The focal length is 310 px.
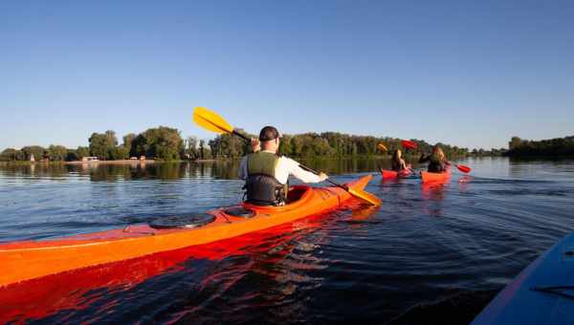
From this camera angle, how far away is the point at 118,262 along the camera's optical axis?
3756mm

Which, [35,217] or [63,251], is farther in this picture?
[35,217]

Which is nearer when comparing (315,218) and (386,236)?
(386,236)

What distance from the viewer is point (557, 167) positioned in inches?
1006

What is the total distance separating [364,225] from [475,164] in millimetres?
37189

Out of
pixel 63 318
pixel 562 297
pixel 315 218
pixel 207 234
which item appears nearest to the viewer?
pixel 562 297

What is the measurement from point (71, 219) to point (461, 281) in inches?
303

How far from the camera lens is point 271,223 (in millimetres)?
5535

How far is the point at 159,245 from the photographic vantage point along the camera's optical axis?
4.09 m

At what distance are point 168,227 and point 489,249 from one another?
4610mm

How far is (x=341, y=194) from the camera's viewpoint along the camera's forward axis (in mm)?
8359

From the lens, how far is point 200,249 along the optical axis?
14.4ft

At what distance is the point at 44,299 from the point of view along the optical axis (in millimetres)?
2990

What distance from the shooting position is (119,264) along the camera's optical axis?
3.74 m

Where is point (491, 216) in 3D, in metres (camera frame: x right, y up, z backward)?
(4.48, -1.19, -6.82)

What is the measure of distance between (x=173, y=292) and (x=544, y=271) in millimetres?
3274

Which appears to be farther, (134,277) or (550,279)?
(134,277)

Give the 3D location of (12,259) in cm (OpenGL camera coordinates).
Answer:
(-273, -97, -310)

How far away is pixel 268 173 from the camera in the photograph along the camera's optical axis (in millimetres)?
5398

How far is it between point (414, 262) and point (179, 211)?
5.84 metres

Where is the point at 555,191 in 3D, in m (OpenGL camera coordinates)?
(9.16, -1.00, -10.62)

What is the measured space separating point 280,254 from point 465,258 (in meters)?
2.47

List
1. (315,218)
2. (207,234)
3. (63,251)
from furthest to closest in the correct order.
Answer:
(315,218) → (207,234) → (63,251)
